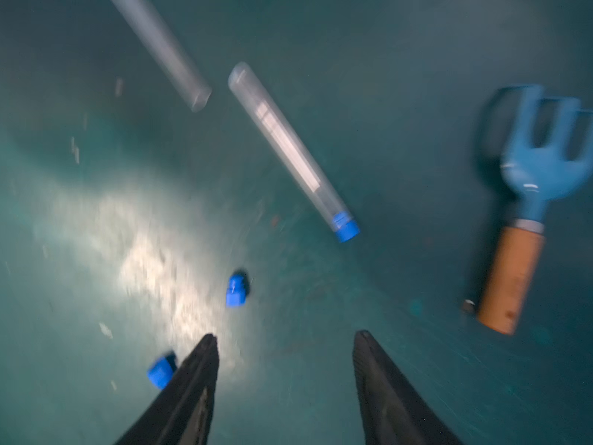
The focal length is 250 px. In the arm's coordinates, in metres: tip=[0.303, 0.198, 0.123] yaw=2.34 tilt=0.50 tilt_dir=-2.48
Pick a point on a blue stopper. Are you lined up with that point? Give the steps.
Blue stopper: at (236, 283)
Going straight down, the gripper lands at: (274, 277)
Gap right in the picture ≈ -0.030 m
Gap up in the picture ≈ -0.004 m
Picture right, in the arm's axes = (cos(yaw), sin(yaw)) = (cos(2.34), sin(2.34)) = (-0.696, 0.718)
Picture up, in the arm's axes = (-sin(yaw), cos(yaw)) = (-0.718, -0.696)
Move = gap right × picture right + gap up × picture up = -0.030 × (-0.696, 0.718) + (-0.004) × (-0.718, -0.696) = (0.024, -0.019) m
Target = tip + move = (0.303, 0.198) + (0.024, -0.019) = (0.327, 0.179) m
Distance to move = √(0.024² + (-0.019)²) = 0.031 m
Lined up (within 0.02 m)? 0.031 ≥ 0.02, so no
